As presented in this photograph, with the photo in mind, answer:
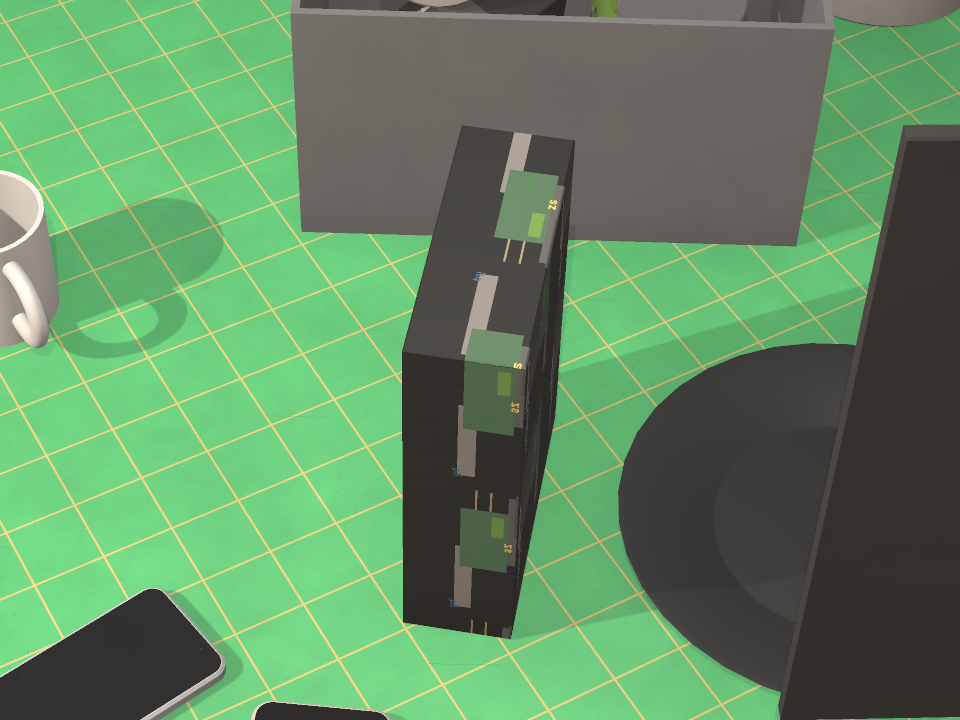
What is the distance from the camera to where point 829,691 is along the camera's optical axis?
1.022 m

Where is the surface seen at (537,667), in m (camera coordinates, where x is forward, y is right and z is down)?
(1.181, 0.030, 0.159)

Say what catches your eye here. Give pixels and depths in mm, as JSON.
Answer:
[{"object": "mug", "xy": [25, 265], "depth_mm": 1285}]

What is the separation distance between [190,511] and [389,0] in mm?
421

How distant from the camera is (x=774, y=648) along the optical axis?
1.179 metres

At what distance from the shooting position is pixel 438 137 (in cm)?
132.8

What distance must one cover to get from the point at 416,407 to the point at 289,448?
224 mm

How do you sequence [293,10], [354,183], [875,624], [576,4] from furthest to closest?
1. [576,4]
2. [354,183]
3. [293,10]
4. [875,624]

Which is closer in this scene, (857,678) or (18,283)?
(857,678)

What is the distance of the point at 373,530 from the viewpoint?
1238 mm

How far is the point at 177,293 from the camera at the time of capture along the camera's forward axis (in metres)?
1.351

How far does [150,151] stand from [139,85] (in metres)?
0.063

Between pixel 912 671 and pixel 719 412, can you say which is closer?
pixel 912 671

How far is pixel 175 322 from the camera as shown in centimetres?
133.6

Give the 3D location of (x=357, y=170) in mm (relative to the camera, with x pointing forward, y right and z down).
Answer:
(1349, -72, -112)

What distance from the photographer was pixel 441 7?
4.357ft

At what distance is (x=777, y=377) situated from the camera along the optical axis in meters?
1.301

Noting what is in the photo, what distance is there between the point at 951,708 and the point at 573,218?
44.5 cm
